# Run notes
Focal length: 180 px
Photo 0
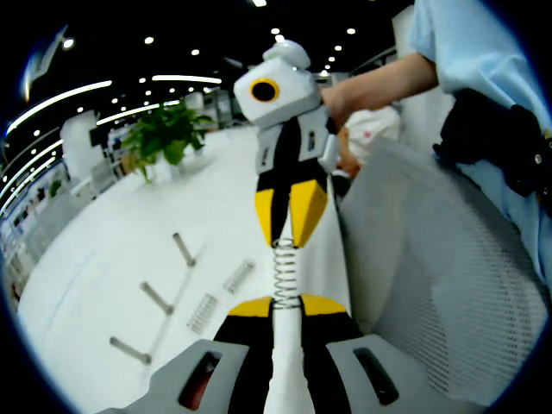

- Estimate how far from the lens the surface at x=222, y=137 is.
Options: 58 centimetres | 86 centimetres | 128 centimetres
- 128 centimetres
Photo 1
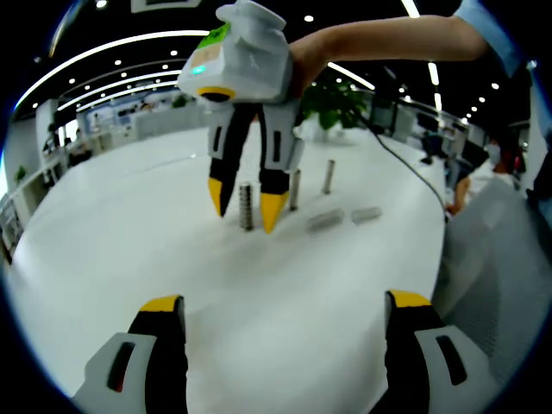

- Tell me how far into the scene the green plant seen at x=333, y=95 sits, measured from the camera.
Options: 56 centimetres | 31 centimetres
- 56 centimetres
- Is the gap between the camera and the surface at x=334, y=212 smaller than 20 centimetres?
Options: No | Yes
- No
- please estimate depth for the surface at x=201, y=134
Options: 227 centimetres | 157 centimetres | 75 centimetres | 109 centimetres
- 75 centimetres
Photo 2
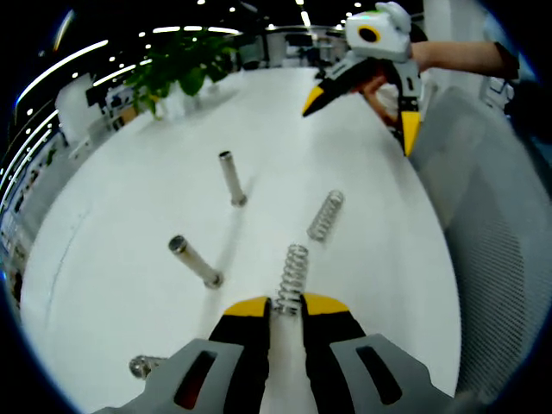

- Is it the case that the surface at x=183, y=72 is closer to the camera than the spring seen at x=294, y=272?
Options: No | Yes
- No
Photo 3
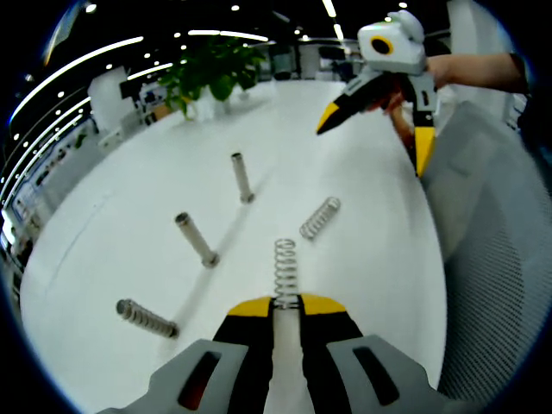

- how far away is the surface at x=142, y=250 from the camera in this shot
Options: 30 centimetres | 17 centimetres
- 17 centimetres
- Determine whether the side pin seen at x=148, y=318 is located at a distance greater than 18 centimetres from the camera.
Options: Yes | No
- No
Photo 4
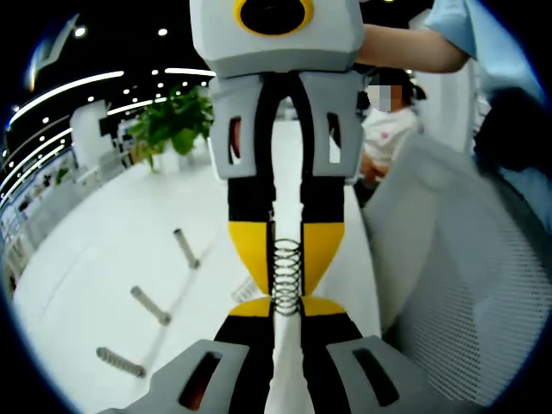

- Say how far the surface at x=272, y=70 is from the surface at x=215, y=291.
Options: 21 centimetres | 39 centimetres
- 21 centimetres
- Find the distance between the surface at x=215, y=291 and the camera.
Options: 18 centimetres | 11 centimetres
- 18 centimetres
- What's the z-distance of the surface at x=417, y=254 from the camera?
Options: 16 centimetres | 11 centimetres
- 16 centimetres
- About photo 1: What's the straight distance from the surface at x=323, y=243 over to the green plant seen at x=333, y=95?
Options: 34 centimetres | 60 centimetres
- 60 centimetres
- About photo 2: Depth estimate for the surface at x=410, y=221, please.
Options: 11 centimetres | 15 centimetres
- 15 centimetres
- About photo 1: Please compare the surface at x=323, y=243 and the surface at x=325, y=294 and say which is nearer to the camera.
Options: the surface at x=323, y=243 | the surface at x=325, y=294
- the surface at x=325, y=294
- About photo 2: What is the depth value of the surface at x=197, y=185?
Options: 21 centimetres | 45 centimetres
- 21 centimetres
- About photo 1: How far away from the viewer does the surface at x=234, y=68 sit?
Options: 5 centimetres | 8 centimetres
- 8 centimetres
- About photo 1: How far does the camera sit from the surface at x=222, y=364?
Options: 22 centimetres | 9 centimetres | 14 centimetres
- 9 centimetres
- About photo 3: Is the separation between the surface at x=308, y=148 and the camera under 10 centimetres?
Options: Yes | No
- No
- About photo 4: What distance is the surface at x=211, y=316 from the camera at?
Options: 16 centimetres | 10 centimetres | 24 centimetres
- 16 centimetres
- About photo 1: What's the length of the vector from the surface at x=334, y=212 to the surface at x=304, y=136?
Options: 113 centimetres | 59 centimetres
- 59 centimetres
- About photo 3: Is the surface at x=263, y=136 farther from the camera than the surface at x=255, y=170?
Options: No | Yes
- Yes
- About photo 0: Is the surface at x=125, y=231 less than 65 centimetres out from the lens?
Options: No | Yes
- Yes
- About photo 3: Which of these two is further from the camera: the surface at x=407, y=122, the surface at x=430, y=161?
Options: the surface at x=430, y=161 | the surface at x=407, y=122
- the surface at x=407, y=122
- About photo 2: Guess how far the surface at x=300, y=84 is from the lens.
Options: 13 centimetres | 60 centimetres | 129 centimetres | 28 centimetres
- 60 centimetres
